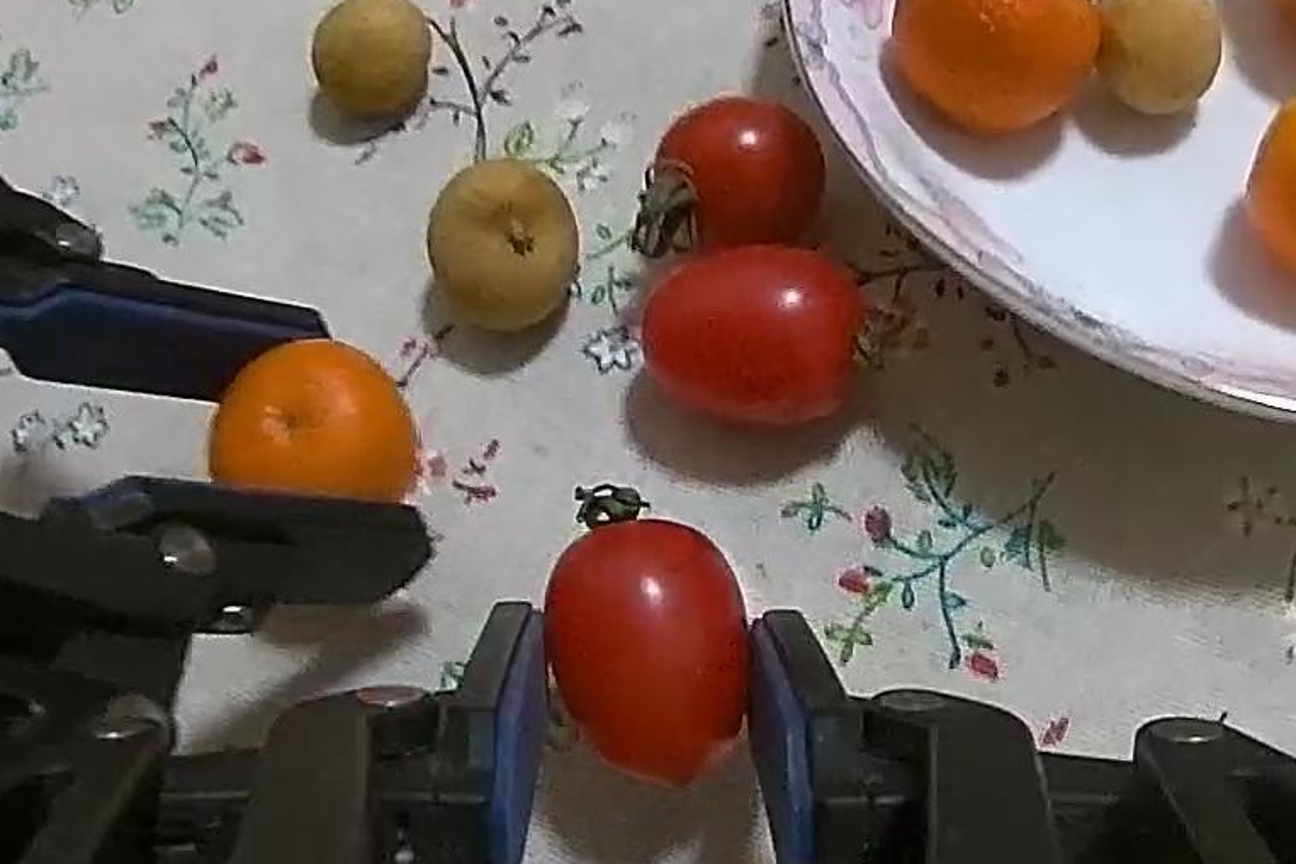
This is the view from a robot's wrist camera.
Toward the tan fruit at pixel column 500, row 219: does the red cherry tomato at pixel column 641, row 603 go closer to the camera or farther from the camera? farther
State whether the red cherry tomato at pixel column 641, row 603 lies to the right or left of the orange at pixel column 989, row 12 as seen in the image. left
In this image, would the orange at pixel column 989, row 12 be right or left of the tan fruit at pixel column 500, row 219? right
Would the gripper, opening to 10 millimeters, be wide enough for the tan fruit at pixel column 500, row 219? no
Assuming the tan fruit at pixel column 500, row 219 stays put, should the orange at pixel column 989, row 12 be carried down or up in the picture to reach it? down
